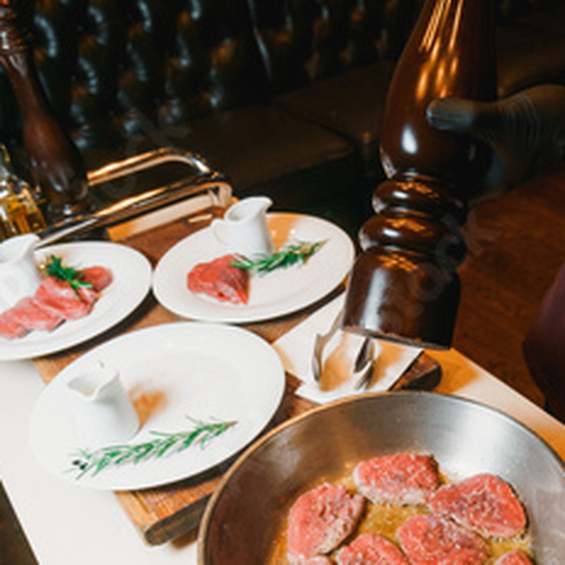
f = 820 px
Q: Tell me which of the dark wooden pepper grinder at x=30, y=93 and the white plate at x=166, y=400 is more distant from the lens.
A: The dark wooden pepper grinder.
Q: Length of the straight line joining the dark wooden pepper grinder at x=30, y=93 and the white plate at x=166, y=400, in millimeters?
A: ~512 mm.
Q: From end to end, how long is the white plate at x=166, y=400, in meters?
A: ~0.283 m.
